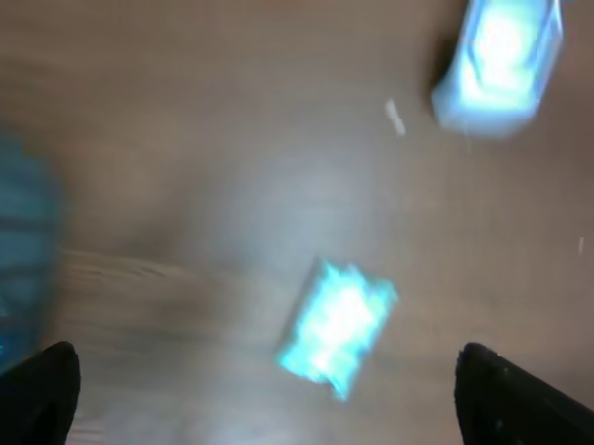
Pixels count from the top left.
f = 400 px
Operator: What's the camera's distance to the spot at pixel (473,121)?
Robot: I'd say 0.492 m.
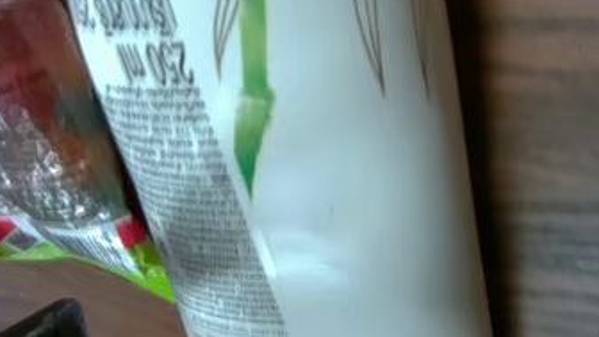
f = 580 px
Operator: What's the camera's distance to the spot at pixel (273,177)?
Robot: I'd say 0.088 m.
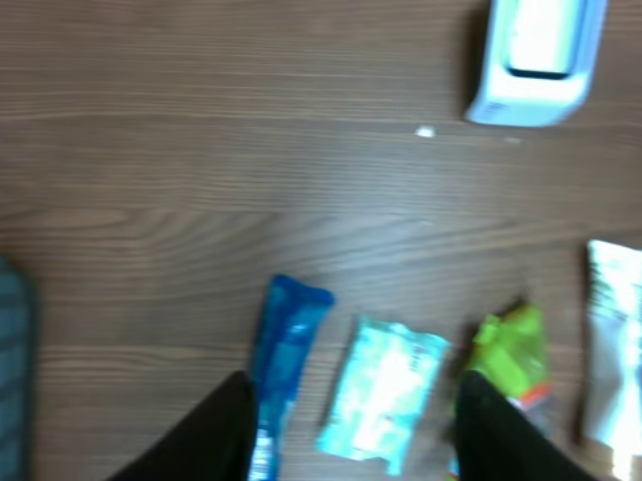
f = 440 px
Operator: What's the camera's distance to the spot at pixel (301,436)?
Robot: I'd say 0.405 m.
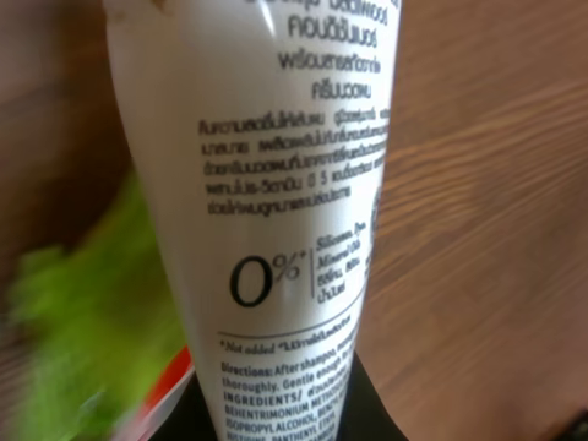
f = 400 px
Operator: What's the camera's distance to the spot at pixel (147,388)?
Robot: I'd say 0.153 m.
